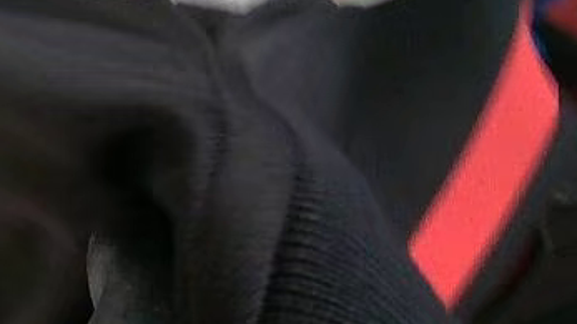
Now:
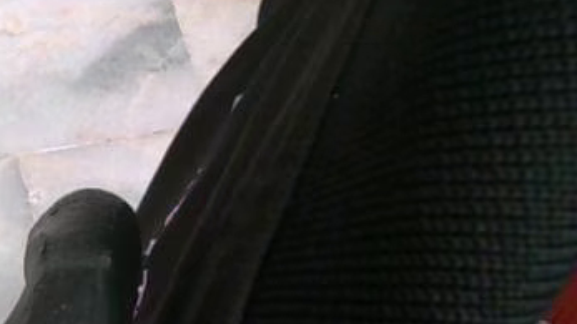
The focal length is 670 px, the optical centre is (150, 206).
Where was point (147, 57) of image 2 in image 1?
hidden
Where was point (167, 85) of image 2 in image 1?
hidden
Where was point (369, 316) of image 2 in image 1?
on the gripper
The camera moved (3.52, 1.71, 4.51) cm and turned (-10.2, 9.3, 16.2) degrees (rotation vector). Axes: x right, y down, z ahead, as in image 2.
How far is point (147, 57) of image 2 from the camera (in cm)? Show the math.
Match in image 1: hidden, so can't triangulate
Depth by eye ~ 93.3 cm
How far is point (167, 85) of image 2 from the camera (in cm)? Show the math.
Match in image 1: hidden, so can't triangulate
Depth by eye ~ 92.4 cm
